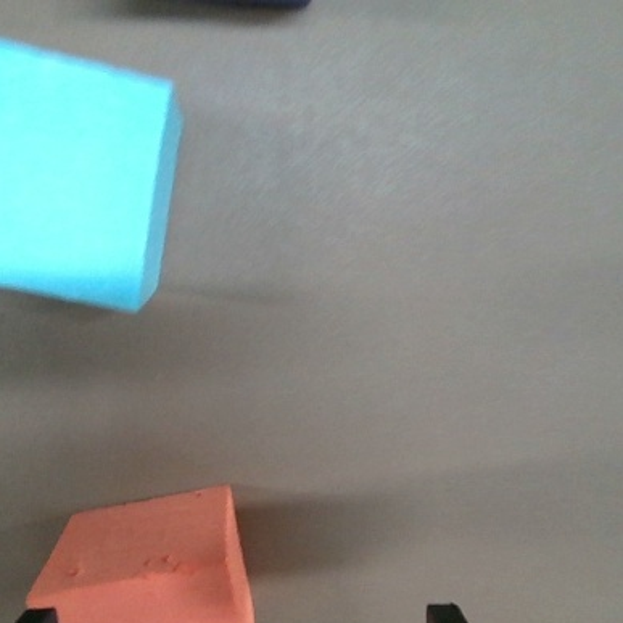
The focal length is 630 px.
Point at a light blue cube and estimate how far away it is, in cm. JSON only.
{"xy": [44, 152], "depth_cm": 15.4}
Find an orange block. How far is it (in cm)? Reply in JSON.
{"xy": [144, 580], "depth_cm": 18.5}
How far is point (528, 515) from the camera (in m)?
0.260
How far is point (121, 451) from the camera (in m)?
0.235
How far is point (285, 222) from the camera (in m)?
0.220
